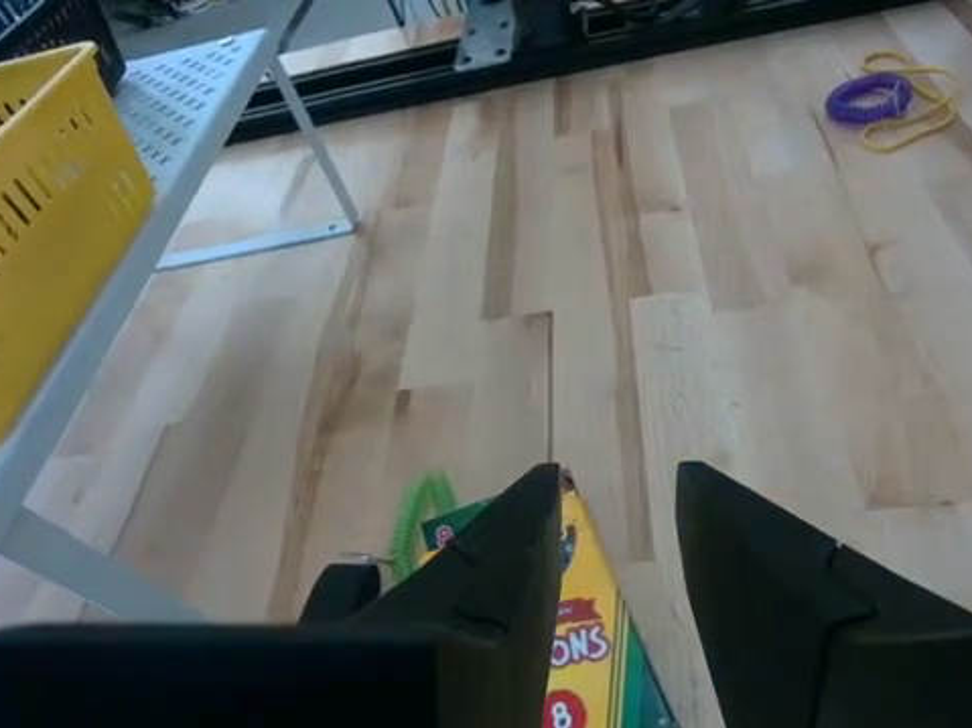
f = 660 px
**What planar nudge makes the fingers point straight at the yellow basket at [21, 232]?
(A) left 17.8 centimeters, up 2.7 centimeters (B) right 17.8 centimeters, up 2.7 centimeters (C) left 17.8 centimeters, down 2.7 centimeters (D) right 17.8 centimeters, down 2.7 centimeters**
A

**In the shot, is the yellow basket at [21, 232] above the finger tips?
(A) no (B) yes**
B

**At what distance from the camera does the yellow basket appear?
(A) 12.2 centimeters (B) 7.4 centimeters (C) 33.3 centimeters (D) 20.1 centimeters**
D

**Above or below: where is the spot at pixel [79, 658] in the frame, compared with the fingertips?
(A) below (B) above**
A

